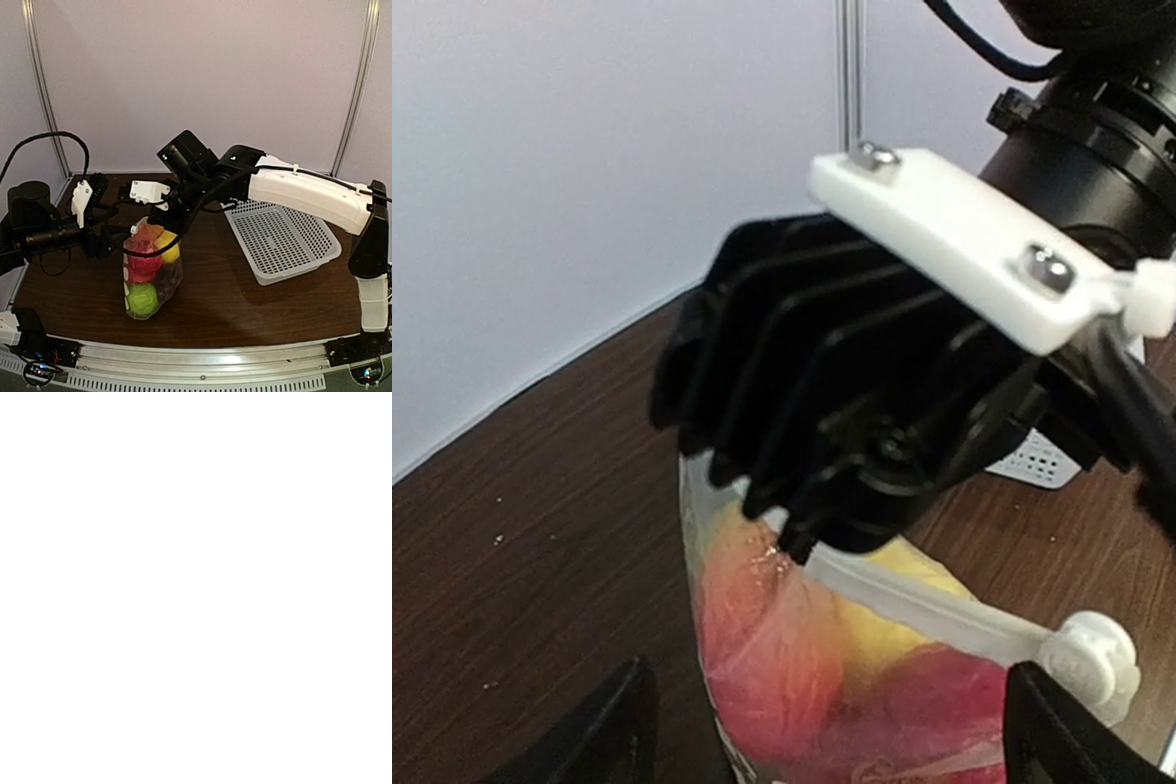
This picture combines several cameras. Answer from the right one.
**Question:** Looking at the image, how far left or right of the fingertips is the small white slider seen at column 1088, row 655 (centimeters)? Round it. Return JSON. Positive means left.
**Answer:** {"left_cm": -4}

